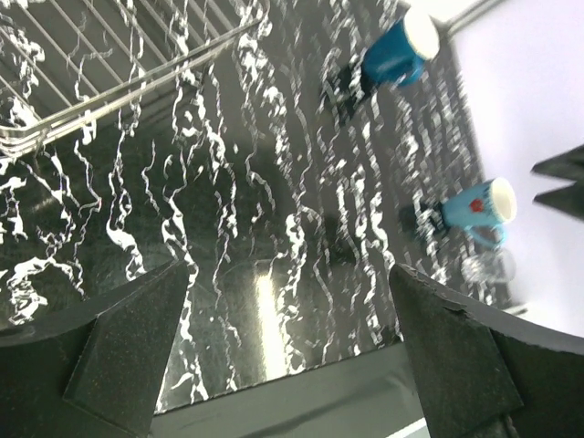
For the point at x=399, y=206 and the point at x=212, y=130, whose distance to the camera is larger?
The point at x=399, y=206
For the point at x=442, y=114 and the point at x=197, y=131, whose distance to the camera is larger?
The point at x=442, y=114
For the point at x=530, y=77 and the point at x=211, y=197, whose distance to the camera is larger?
The point at x=530, y=77
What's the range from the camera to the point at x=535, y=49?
79.0 cm
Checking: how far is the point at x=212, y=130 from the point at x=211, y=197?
8.8 cm
